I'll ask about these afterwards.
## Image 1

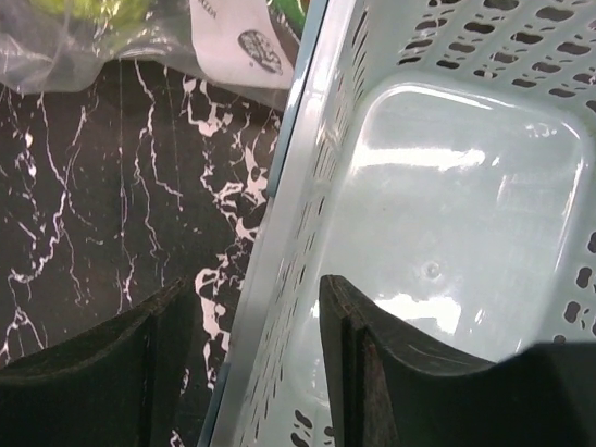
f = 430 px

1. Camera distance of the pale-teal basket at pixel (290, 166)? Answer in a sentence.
The estimated depth of the pale-teal basket at pixel (290, 166) from the camera is 12.1 cm.
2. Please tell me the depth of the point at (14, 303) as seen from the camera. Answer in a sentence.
The point at (14, 303) has a depth from the camera of 31.1 cm.
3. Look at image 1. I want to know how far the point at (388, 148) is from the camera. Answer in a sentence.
The point at (388, 148) has a depth from the camera of 28.5 cm.
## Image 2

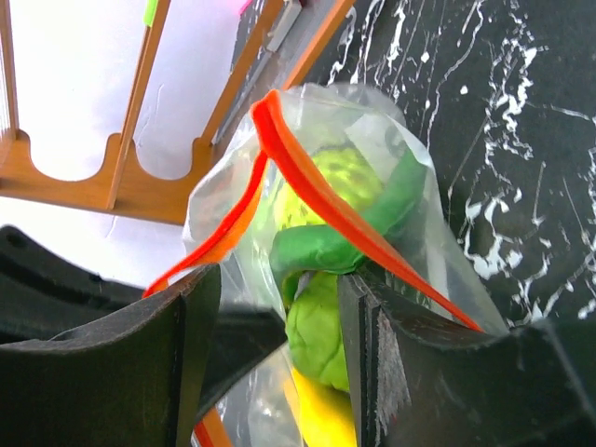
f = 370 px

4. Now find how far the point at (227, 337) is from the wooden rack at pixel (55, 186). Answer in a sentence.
The segment joining the wooden rack at pixel (55, 186) and the point at (227, 337) has a length of 47.0 cm.
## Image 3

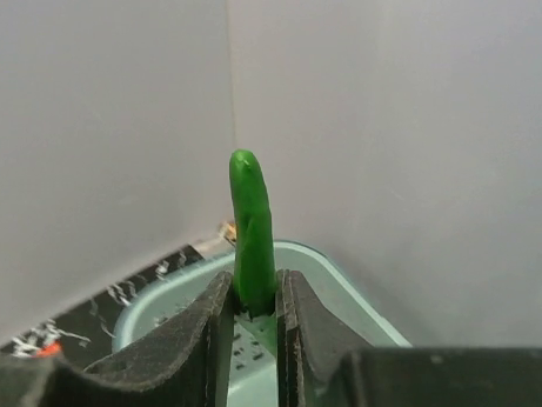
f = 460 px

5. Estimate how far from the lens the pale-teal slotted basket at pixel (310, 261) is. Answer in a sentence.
The pale-teal slotted basket at pixel (310, 261) sits 42.3 cm from the camera.
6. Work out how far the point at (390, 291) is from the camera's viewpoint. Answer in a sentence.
The distance between the lens and the point at (390, 291) is 47.3 cm.
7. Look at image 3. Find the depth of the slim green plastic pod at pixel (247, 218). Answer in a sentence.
The slim green plastic pod at pixel (247, 218) has a depth from the camera of 11.9 cm.
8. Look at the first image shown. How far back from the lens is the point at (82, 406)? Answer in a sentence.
The point at (82, 406) appears at a camera distance of 5.7 cm.
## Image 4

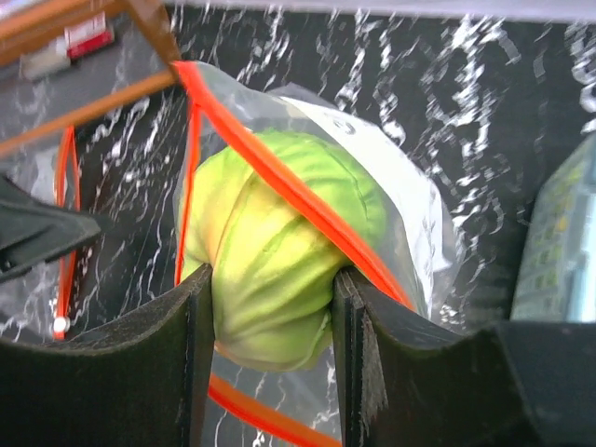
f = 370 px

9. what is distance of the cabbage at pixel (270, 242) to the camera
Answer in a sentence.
The distance between the camera and the cabbage at pixel (270, 242) comes out to 12.1 cm.
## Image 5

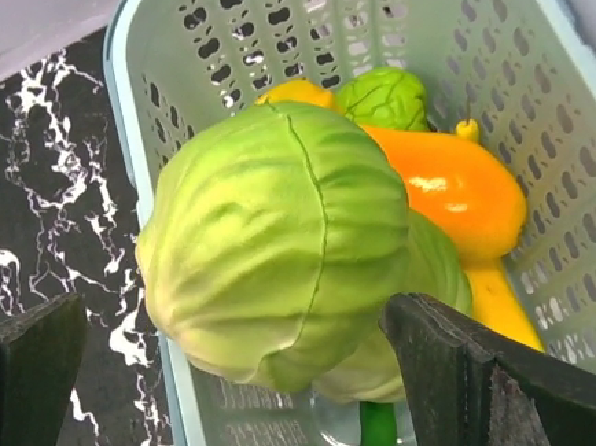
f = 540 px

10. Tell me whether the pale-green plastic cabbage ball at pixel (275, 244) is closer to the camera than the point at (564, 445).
no
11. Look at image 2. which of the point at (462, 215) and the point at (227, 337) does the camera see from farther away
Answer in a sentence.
Of the point at (462, 215) and the point at (227, 337), the one farther from the camera is the point at (462, 215).
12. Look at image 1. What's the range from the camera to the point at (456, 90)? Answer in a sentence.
From the look of it, the point at (456, 90) is 27.9 cm from the camera.
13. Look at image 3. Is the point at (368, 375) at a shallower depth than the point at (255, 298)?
yes
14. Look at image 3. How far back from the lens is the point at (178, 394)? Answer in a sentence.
The estimated depth of the point at (178, 394) from the camera is 7.1 cm.
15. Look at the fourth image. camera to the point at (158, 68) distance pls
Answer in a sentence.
Along the camera's viewing axis, the point at (158, 68) is 52.2 cm out.
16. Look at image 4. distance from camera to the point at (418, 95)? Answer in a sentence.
The estimated depth of the point at (418, 95) from the camera is 44.6 cm.
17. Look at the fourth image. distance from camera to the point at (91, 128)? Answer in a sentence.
The point at (91, 128) lies at roughly 51.4 cm from the camera.
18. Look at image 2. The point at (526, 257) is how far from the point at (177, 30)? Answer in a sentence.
A string stretched from the point at (177, 30) to the point at (526, 257) would measure 68.5 cm.
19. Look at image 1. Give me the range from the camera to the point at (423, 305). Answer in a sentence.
Along the camera's viewing axis, the point at (423, 305) is 29.4 cm out.
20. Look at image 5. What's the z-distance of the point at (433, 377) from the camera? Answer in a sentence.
The depth of the point at (433, 377) is 12.1 cm.
